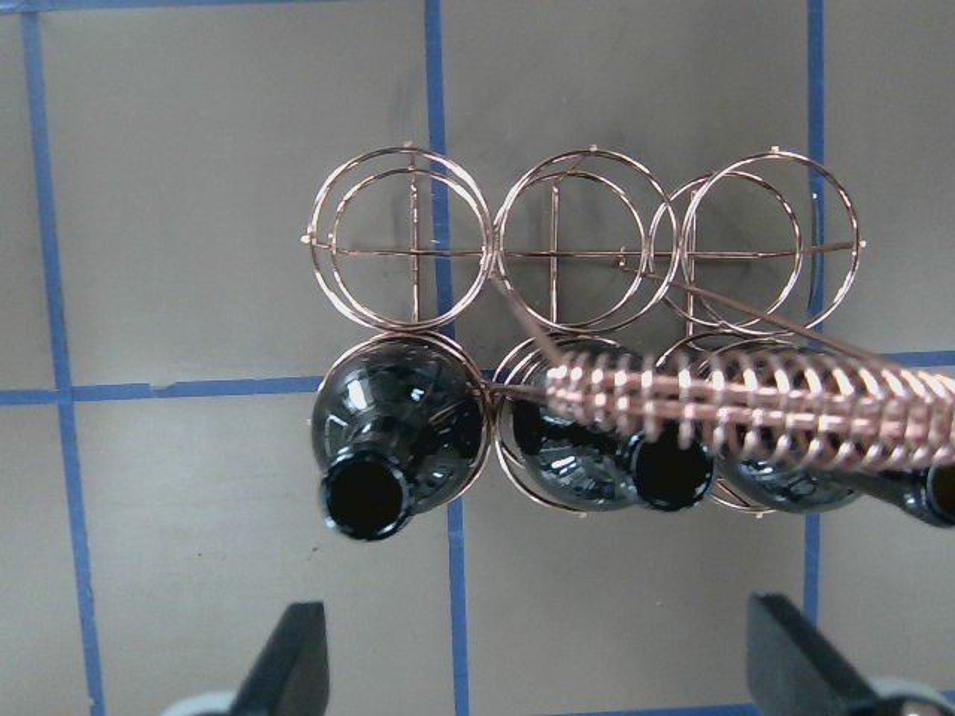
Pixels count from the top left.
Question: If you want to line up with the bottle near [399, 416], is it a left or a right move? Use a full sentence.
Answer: The side of the gripper that the bottle near [399, 416] is on is the left.

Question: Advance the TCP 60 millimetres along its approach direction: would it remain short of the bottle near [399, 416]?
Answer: yes

